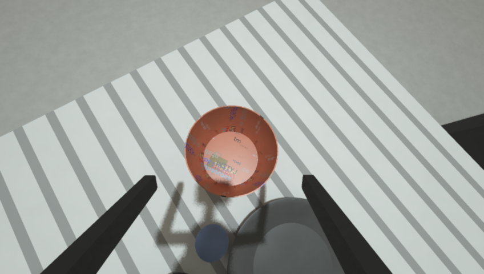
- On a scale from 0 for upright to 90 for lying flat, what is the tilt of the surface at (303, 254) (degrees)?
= 90
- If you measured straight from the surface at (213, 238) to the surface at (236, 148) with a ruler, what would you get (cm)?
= 13
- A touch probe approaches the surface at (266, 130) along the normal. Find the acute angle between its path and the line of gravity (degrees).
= 85
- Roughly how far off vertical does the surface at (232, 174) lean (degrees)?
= 90
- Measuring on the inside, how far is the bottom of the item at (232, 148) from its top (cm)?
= 7
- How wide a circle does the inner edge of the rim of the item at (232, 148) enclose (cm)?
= 11
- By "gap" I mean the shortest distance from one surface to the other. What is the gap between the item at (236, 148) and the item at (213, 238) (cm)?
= 4
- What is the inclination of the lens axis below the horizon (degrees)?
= 74
